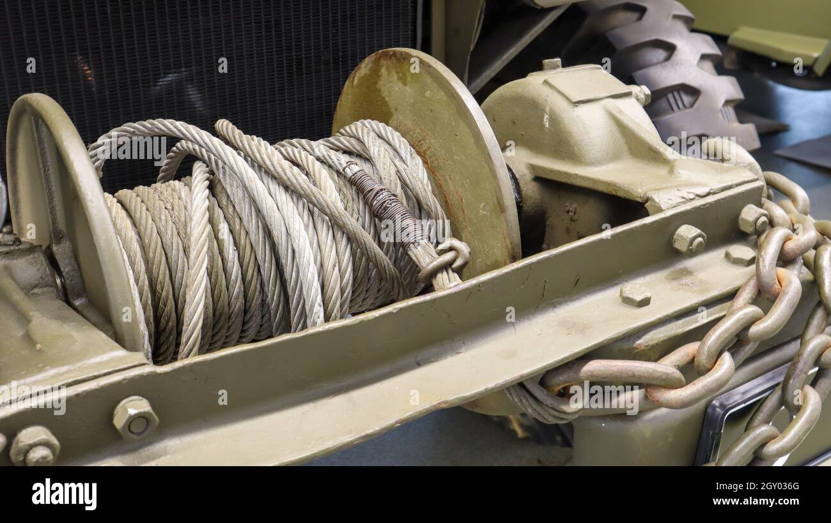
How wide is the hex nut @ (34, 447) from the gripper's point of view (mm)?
The hex nut @ (34, 447) is roughly 28 millimeters across.
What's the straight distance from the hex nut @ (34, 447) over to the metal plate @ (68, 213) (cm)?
The distance of the hex nut @ (34, 447) from the metal plate @ (68, 213) is about 18.8 centimeters.
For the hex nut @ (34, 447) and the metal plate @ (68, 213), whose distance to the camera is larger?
When the hex nut @ (34, 447) and the metal plate @ (68, 213) are compared by camera distance, the farther is the metal plate.
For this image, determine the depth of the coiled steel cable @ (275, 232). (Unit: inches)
The distance from the camera to the coiled steel cable @ (275, 232) is 35.2 inches.
